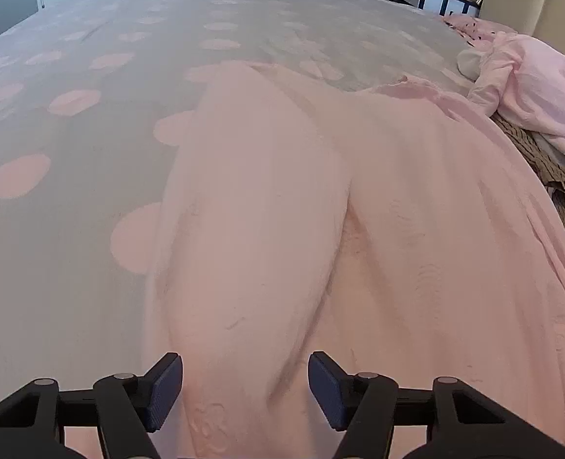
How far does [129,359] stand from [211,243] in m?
0.085

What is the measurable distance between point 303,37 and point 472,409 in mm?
695

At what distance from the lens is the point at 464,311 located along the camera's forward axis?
0.737 ft

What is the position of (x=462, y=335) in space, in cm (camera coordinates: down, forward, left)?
(6.4, 21.1, -11.8)

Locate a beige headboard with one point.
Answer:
(563, 1)

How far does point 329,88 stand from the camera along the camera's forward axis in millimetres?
459

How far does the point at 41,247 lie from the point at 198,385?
167 millimetres

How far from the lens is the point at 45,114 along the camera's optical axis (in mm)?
360

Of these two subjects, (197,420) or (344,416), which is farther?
(197,420)

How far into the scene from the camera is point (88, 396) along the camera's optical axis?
0.081 m

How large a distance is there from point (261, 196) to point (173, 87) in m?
0.261

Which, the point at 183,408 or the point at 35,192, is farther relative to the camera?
the point at 35,192

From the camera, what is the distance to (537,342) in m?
0.209

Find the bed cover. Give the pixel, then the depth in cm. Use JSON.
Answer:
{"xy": [2, 182], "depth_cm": 27.1}

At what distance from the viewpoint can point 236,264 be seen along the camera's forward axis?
21.0cm

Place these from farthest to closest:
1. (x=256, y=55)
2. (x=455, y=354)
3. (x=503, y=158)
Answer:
(x=256, y=55) > (x=503, y=158) > (x=455, y=354)

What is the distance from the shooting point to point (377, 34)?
0.760m

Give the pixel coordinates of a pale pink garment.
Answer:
(344, 221)

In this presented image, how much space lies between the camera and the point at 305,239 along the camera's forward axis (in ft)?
0.736

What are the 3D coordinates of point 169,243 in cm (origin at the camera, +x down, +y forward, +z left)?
(0.8, 21.8, 6.9)
